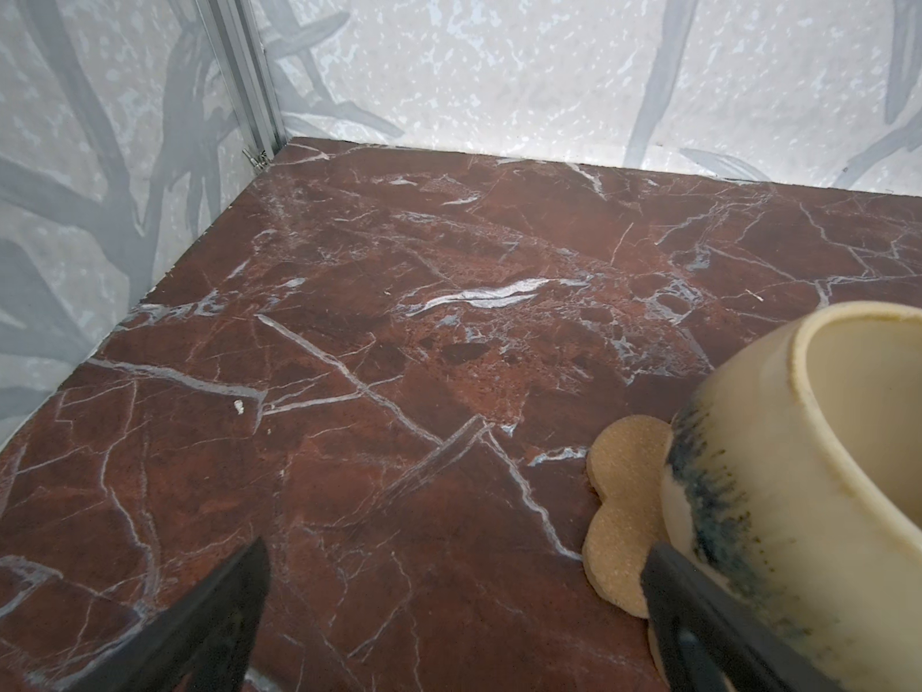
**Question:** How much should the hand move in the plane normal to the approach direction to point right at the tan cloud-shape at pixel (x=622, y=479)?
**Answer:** Right 7.6cm, down 4.0cm.

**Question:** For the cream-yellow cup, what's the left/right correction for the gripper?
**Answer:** Right 8.5cm.

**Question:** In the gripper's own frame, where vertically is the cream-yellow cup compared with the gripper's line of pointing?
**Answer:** Up 2.9cm.

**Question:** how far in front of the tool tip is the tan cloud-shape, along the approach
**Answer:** Roughly 6.7cm.

